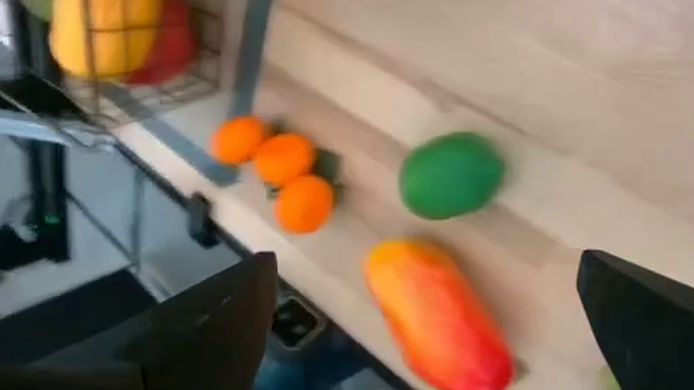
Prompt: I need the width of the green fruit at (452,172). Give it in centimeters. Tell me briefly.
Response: For the green fruit at (452,172), the width is 6.0 cm.

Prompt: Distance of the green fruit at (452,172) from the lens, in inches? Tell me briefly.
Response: The green fruit at (452,172) lies at roughly 9.9 in from the camera.

